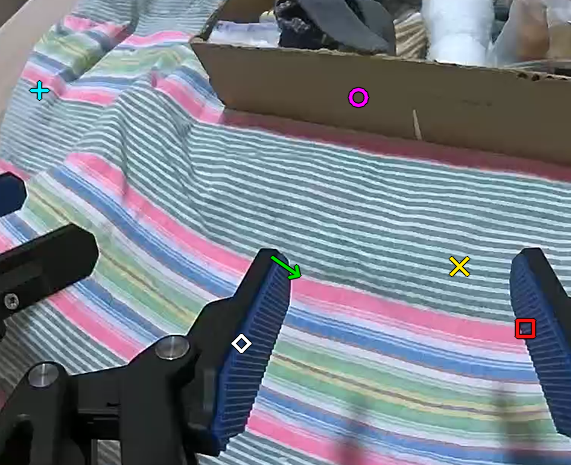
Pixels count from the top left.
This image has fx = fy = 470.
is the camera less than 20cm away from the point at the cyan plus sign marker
No
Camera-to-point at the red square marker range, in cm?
10.0cm
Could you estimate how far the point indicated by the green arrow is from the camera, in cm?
25.8cm
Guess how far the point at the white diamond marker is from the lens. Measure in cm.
9.3cm
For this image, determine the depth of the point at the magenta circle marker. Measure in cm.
24.7cm
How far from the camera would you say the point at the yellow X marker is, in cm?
22.1cm
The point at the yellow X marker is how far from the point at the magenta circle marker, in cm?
10.6cm
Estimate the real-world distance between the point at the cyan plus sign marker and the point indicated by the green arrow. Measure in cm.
33.2cm
